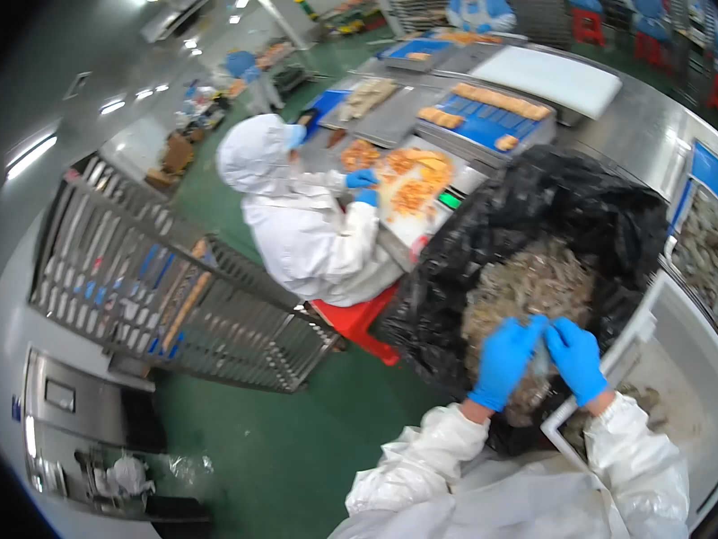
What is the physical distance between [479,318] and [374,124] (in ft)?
3.73

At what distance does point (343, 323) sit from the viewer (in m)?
1.17

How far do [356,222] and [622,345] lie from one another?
79.5 cm

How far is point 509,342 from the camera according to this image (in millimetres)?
324

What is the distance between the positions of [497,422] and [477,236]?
40.0cm

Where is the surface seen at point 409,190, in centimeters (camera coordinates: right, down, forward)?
(17.6, -27.9, 93.4)

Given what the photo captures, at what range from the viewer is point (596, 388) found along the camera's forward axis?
0.24 metres

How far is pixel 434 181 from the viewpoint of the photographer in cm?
87.6

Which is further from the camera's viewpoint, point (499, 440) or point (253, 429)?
point (253, 429)

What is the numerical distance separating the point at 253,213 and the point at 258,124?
0.892 ft

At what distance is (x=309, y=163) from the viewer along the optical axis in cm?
142.1

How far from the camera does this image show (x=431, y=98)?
3.479ft

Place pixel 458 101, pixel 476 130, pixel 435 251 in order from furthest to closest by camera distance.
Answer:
pixel 458 101 > pixel 476 130 > pixel 435 251

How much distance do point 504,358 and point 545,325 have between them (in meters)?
0.08

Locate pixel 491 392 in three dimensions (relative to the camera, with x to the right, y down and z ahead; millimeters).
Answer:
(173, 166, 311)

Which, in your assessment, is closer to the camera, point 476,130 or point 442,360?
point 442,360

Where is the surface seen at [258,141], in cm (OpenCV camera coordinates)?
(-25.8, -31.7, 60.5)

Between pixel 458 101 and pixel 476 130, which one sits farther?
pixel 458 101

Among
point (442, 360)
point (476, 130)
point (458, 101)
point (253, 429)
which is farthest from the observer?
point (253, 429)

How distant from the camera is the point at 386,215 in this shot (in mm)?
981

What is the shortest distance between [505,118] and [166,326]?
153.0 cm

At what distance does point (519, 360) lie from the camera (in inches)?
12.21

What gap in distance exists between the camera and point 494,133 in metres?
0.78
